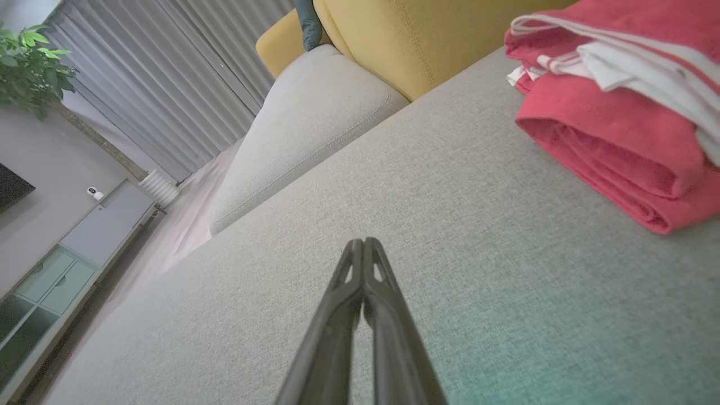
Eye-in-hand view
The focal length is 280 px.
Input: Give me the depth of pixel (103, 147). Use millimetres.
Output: about 2759 mm
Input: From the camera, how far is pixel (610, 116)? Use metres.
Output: about 0.129 m
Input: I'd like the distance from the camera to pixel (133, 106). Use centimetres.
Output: about 321.0 cm
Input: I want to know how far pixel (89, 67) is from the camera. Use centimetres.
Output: about 292.2 cm
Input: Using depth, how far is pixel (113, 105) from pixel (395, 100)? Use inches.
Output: about 162.4 in
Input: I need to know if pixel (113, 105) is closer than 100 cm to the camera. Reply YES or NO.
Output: NO
